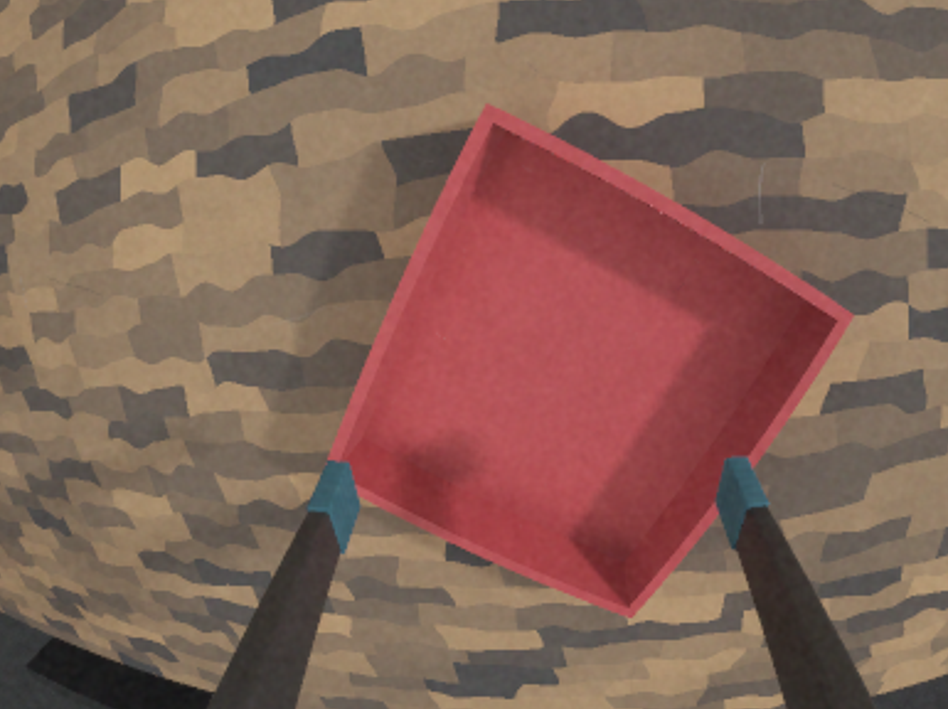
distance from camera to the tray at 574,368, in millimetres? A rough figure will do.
171

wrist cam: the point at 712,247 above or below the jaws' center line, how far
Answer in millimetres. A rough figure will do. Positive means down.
-38

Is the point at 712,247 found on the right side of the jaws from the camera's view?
Yes.

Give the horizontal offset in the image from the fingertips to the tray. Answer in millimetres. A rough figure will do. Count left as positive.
-12

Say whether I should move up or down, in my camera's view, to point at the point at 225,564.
down

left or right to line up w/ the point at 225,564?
left

